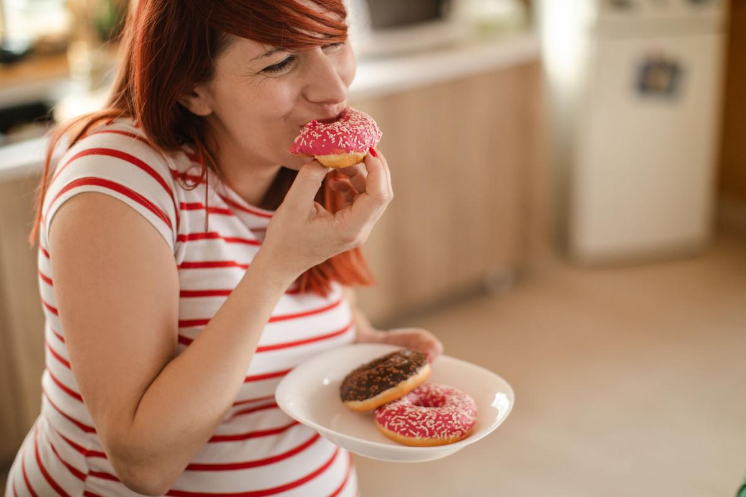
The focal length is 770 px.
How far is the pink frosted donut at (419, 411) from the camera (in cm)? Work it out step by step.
Opposite edges: (373, 415), (477, 415)
Actual size ~ 13.8 cm
Size in pixels = 477 - 373 = 104 px
Depth = focal length * actual size / size in pixels = 770 * 13.8 / 104 = 102.2 cm
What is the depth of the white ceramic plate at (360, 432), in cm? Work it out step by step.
Opposite edges: (279, 384), (501, 424)
Actual size ~ 31.5 cm
Size in pixels = sqrt((501 - 279)**2 + (424 - 384)**2) = 226 px
Depth = focal length * actual size / size in pixels = 770 * 31.5 / 226 = 107.3 cm
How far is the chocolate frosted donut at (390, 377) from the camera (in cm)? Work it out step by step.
Opposite edges: (341, 399), (428, 359)
Actual size ~ 13.6 cm
Size in pixels = sqrt((428 - 341)**2 + (399 - 359)**2) = 96 px
Depth = focal length * actual size / size in pixels = 770 * 13.6 / 96 = 109.1 cm
